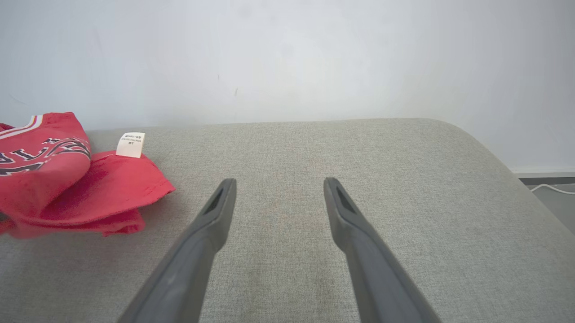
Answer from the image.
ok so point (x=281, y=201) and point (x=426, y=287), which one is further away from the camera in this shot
point (x=281, y=201)

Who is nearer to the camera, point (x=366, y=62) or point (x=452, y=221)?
point (x=452, y=221)

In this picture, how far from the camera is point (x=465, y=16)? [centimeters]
about 37.5cm

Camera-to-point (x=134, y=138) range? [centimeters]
about 24.3cm

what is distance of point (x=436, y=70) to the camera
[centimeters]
about 43.9cm

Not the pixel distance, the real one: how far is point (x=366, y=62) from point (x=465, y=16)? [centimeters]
about 18.4cm

